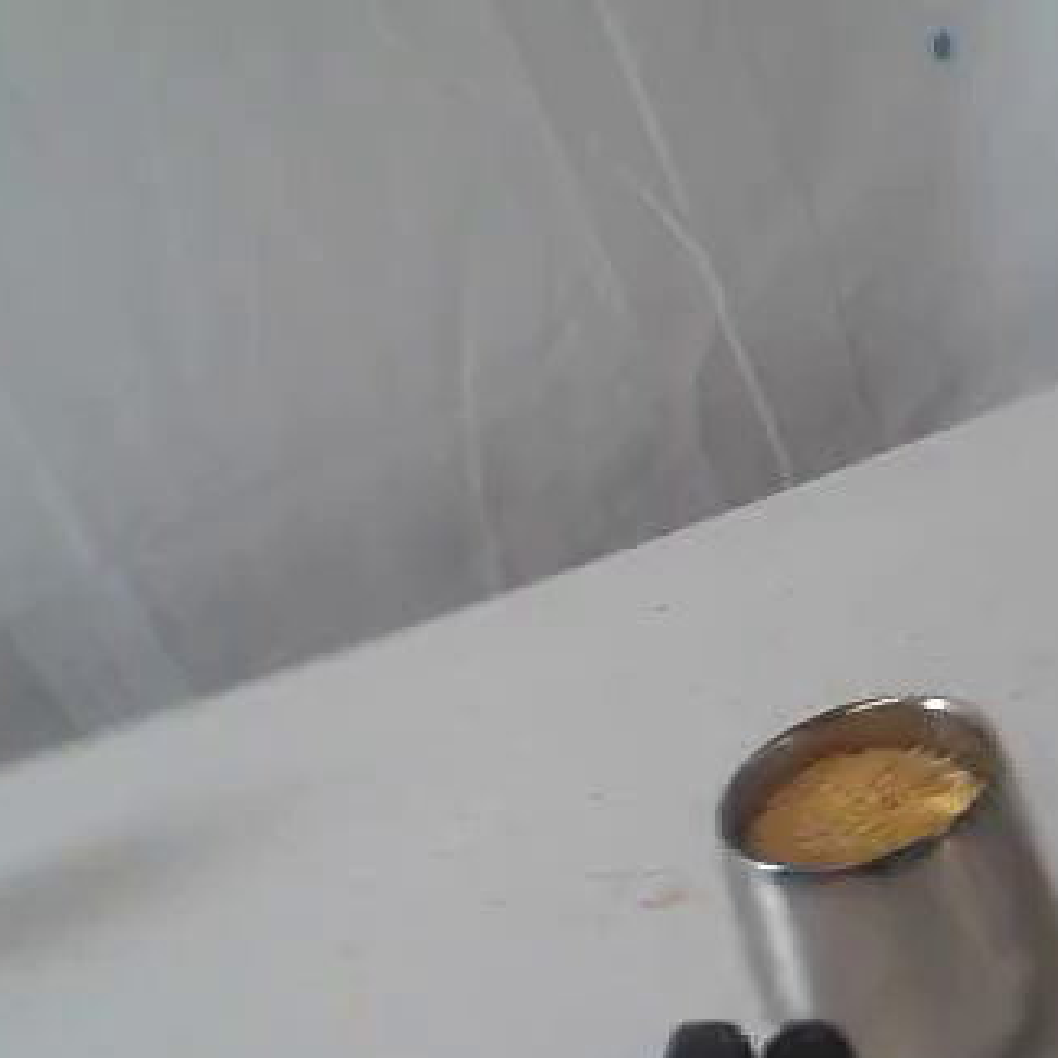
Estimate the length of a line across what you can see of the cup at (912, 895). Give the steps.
Real size ≈ 6.7 cm
Endpoints: (746, 943), (1038, 860)
Apparent size = √((1038 − 746)² + (943 − 860)²) = 304 px
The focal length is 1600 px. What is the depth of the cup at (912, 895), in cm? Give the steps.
Depth = focal length × real size ÷ apparent size = 1600 × 6.7 ÷ 304 = 35.3 cm
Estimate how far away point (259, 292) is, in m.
0.727
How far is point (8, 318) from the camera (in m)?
0.719
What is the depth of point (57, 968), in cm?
57.9
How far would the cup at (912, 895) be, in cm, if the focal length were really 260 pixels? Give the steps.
Depth = focal length × real size ÷ apparent size = 260 × 6.7 ÷ 304 = 5.7 cm
